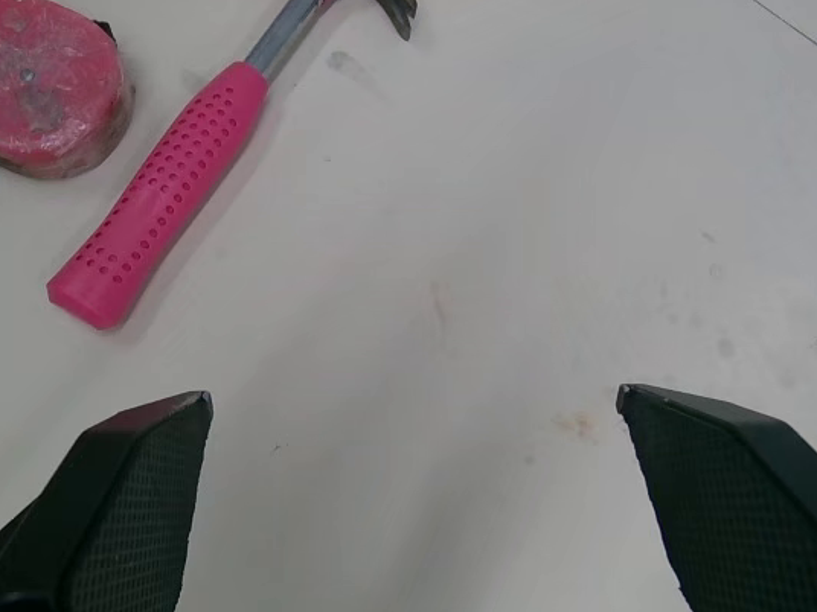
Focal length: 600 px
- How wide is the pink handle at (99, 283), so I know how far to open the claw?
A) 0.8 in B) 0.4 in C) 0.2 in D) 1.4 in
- A)
